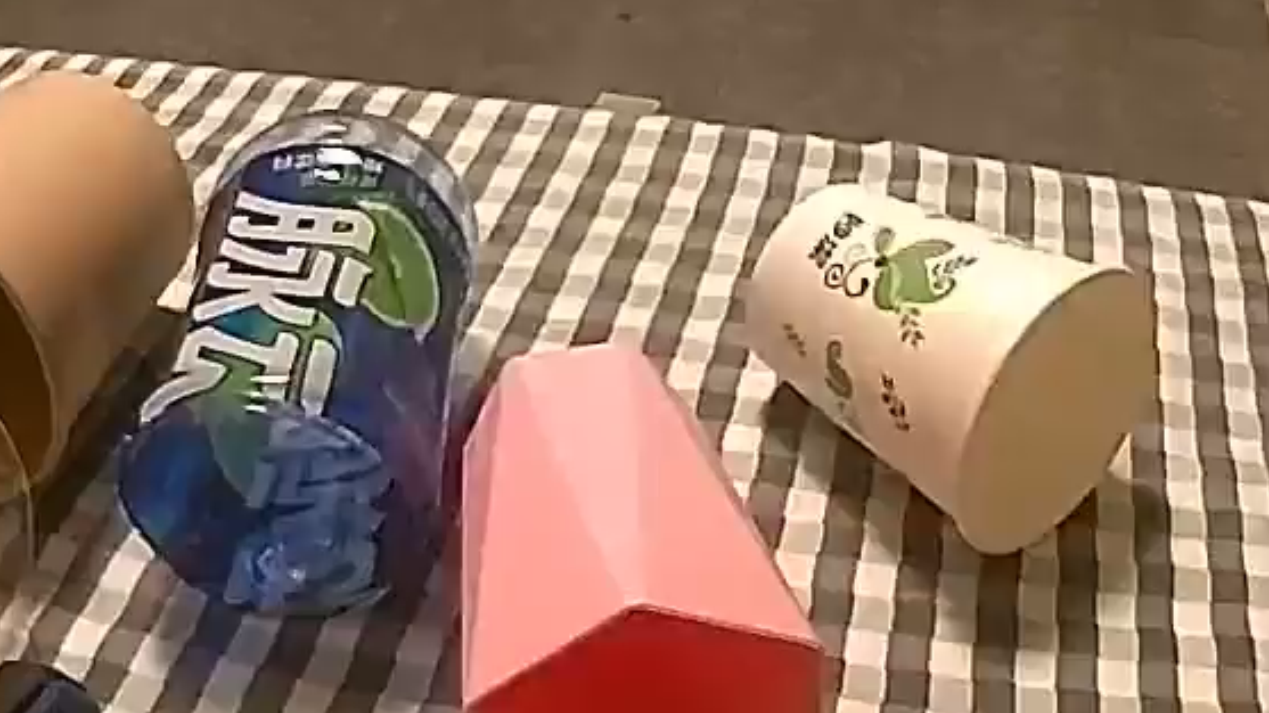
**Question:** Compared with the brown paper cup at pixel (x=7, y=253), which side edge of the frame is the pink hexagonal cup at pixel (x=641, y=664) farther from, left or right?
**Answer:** left

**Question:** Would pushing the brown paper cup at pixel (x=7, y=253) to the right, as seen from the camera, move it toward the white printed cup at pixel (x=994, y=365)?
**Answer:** yes

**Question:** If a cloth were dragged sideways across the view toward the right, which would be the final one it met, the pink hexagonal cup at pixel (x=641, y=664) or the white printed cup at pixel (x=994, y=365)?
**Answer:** the white printed cup

